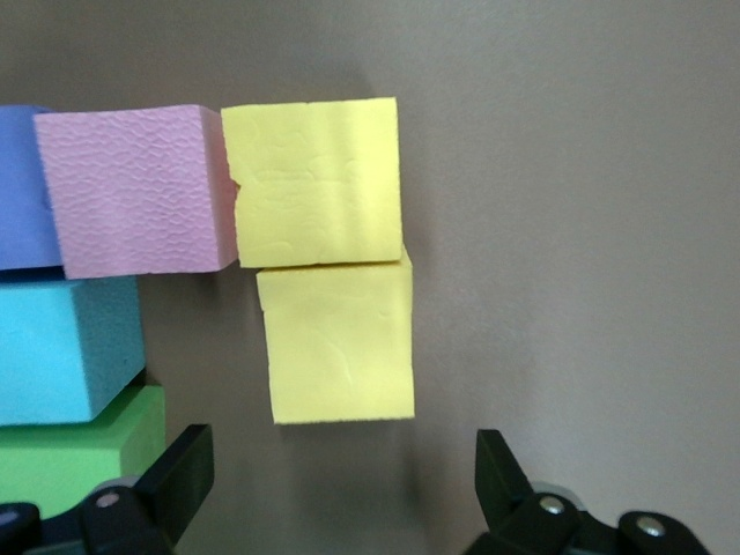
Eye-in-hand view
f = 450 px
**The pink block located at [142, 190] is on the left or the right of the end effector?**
left

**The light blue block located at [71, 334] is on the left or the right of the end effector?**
left

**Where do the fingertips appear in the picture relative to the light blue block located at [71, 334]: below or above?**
below

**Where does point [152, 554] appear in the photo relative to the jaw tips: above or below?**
below

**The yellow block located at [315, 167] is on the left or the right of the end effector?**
left

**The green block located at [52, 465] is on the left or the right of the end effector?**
left

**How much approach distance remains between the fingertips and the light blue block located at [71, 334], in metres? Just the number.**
0.017

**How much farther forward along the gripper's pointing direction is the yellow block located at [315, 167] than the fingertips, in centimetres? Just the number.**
0.6

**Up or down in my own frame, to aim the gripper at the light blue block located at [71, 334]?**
up

